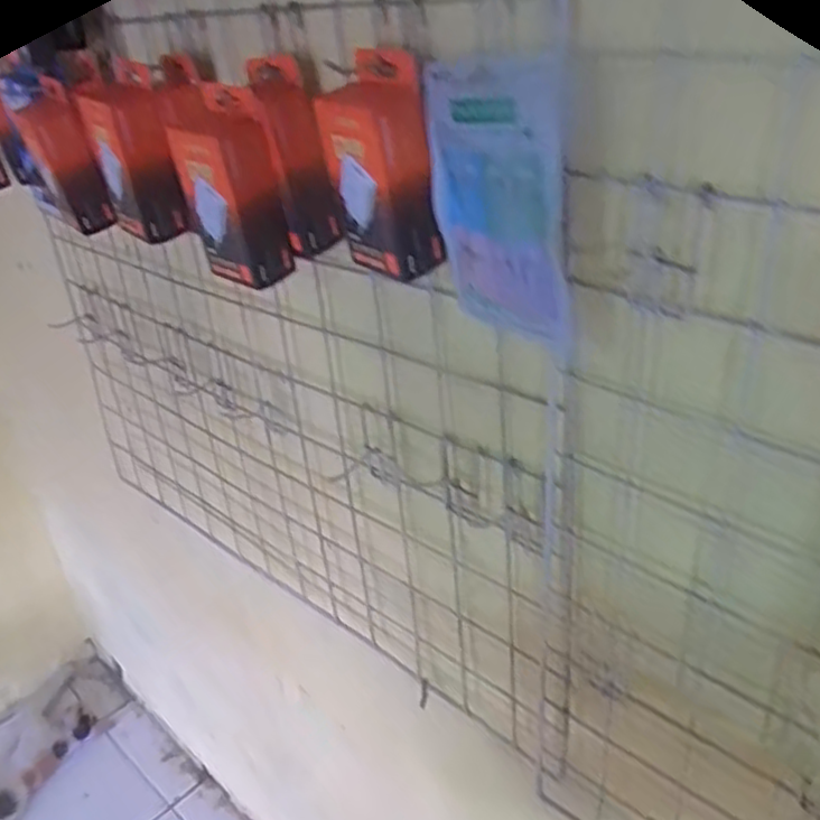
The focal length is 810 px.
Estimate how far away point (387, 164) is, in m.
0.455
